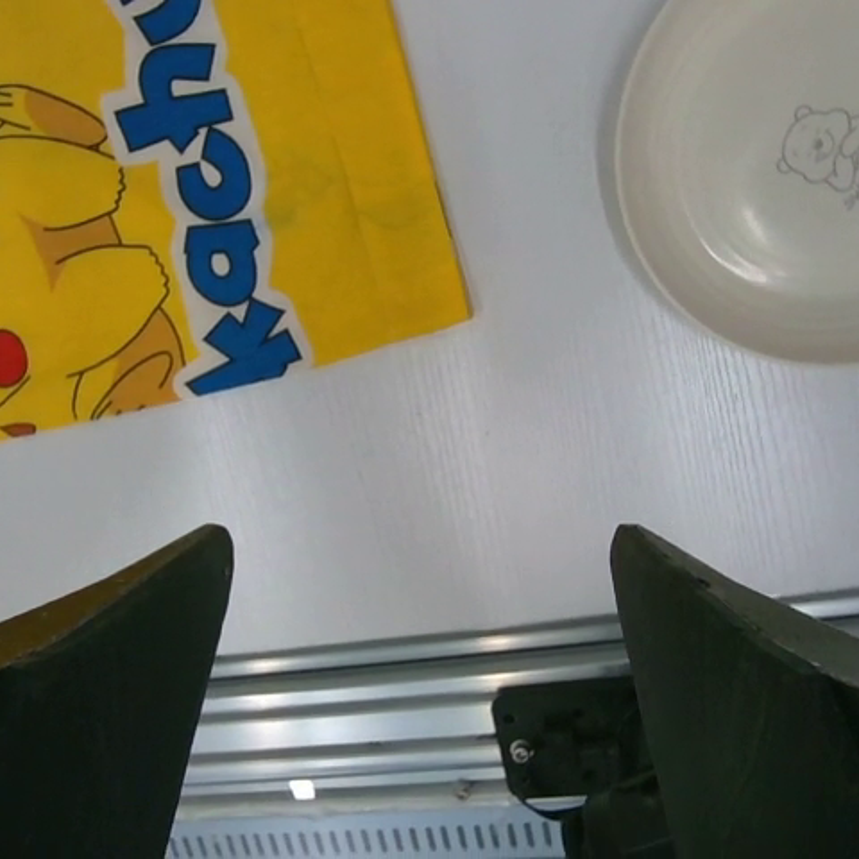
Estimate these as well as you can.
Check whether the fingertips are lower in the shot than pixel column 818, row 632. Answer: No.
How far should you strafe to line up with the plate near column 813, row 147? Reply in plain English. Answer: Roughly 7.0 inches to the right for the plate near column 813, row 147.
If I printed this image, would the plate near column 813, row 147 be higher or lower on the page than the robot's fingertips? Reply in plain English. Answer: The plate near column 813, row 147 is higher in the image.
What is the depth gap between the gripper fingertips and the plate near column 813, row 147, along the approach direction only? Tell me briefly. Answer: Something like 9.0 inches.
